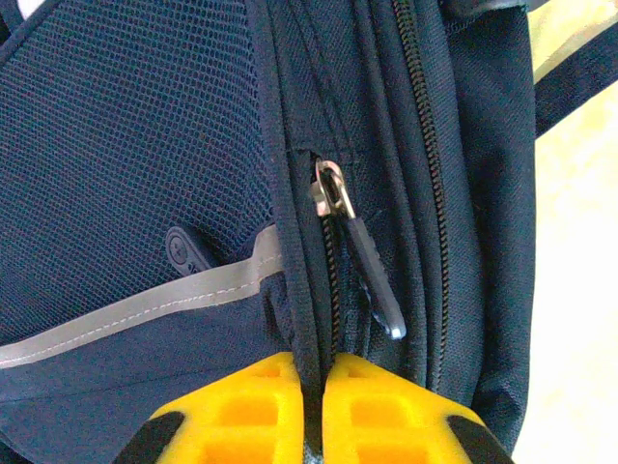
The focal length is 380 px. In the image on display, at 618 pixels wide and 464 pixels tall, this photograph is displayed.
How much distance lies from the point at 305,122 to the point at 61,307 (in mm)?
118

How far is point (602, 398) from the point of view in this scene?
0.687 ft

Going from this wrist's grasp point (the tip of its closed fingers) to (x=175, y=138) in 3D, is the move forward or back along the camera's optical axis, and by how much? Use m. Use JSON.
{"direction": "forward", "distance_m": 0.020}

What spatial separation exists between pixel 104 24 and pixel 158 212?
62 millimetres

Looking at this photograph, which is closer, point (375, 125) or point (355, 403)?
point (355, 403)

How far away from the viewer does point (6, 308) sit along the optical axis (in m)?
0.15

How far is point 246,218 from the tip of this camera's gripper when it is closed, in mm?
39

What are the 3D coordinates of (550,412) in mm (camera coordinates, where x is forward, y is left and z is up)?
(213, -138, -103)

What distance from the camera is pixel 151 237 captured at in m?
0.12

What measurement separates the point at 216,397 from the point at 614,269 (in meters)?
0.23

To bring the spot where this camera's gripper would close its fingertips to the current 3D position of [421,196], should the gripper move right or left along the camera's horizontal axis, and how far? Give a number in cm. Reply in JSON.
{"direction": "right", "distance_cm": 3.1}

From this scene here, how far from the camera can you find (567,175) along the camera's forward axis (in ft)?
0.66

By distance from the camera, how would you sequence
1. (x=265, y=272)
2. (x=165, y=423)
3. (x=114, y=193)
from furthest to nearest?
(x=114, y=193)
(x=265, y=272)
(x=165, y=423)

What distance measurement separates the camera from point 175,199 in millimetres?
116

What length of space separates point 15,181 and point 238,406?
125 mm

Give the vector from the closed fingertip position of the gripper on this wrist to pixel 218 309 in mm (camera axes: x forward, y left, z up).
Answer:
(14, 27, 7)

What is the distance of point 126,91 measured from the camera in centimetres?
12.0

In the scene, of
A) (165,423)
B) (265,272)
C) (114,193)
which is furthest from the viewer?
(114,193)

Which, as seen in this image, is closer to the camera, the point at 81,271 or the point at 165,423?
the point at 165,423

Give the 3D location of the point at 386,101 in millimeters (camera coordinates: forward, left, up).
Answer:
(108, -22, 37)

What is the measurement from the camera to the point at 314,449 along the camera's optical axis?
0.245 ft

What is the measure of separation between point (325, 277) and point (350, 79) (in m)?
0.06

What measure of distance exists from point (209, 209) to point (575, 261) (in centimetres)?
19.9

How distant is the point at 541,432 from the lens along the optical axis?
21.5cm

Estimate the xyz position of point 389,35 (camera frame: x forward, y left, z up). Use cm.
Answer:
(10.6, -2.3, 5.5)

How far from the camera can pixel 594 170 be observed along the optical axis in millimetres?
199

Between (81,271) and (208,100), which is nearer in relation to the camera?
(208,100)
